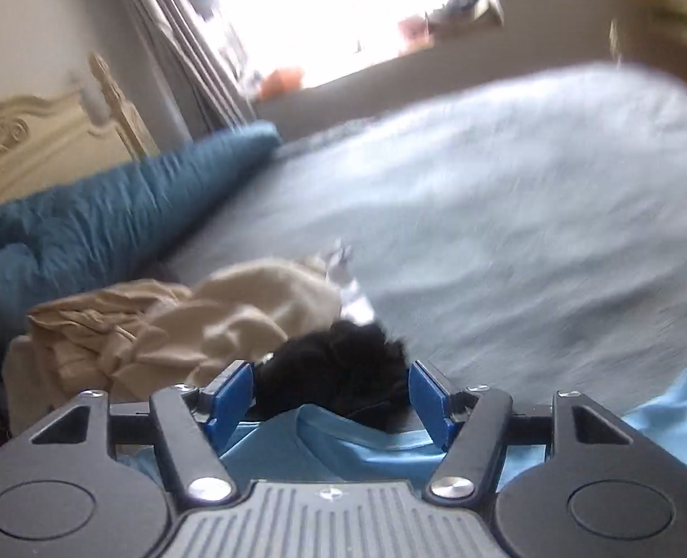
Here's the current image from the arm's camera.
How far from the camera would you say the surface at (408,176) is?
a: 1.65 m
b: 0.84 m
b
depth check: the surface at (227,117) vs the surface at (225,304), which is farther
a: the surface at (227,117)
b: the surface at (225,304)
a
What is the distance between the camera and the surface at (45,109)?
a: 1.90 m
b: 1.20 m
b
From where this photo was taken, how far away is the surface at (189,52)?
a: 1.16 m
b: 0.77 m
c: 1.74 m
c
